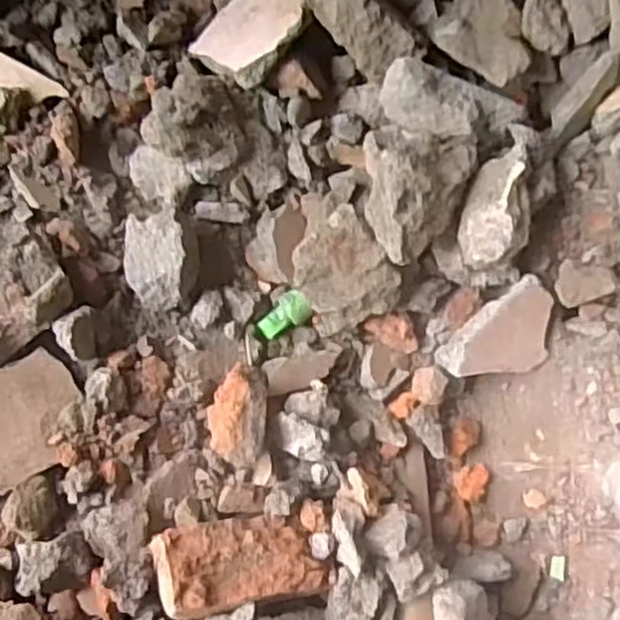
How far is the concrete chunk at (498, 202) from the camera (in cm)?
42.2
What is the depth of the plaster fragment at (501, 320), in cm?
44.7
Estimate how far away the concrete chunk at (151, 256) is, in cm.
44.8
